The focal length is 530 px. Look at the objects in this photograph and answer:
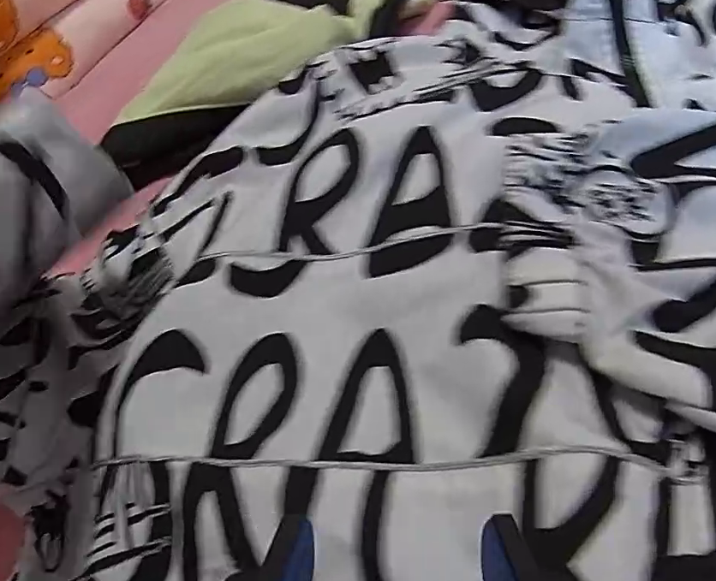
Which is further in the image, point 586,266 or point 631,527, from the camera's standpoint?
point 586,266

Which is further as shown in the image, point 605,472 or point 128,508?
point 128,508

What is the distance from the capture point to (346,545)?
0.17 m

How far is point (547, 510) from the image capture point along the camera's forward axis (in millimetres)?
145

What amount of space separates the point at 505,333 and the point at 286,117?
0.707ft

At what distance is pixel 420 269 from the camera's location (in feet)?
0.75

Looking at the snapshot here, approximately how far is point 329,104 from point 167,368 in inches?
7.66

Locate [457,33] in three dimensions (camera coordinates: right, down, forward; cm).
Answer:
(6.4, -18.0, 32.4)

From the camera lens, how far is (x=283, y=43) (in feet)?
1.12

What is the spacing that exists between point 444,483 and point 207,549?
0.10 meters

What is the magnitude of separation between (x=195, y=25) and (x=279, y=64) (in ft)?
0.98

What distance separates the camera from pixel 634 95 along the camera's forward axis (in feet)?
0.86

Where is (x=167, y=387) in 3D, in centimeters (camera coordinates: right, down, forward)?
(-9.0, 4.2, 22.9)

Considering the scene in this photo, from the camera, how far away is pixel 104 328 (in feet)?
0.92

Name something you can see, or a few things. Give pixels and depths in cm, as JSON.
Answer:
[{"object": "printed jacket", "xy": [479, 332], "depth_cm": 19.8}]

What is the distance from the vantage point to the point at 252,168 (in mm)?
322

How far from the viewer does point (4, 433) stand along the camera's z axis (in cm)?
22.0

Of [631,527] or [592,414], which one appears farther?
[592,414]
